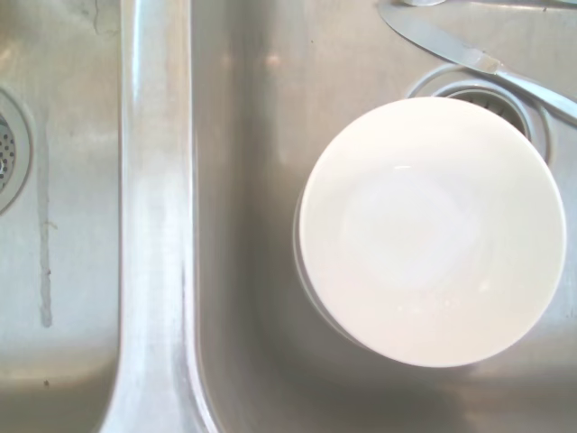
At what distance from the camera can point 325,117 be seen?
1.393 feet

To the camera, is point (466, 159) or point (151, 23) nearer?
point (151, 23)

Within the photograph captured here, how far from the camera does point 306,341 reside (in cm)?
41.7

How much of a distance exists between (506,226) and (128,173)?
9.17 inches

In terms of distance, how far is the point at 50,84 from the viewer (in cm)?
42.0

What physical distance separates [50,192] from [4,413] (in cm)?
16.5

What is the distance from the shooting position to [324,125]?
0.42 m

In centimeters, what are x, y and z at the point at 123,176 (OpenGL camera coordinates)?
(-7.0, 1.8, -22.2)

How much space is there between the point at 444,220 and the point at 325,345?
14.0 cm

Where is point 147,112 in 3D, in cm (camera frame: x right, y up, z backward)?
(-6.1, 4.4, -22.4)

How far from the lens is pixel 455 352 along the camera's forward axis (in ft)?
1.04

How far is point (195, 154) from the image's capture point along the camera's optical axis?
22.6 cm

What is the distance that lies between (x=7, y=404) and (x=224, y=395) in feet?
0.82

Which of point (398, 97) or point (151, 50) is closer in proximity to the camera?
point (151, 50)

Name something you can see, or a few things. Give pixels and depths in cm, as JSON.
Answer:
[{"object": "knife", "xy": [451, 45], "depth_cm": 42.9}, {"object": "white bowl", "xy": [433, 230], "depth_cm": 34.5}]

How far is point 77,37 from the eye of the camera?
0.42 meters

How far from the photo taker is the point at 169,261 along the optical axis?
22.0cm
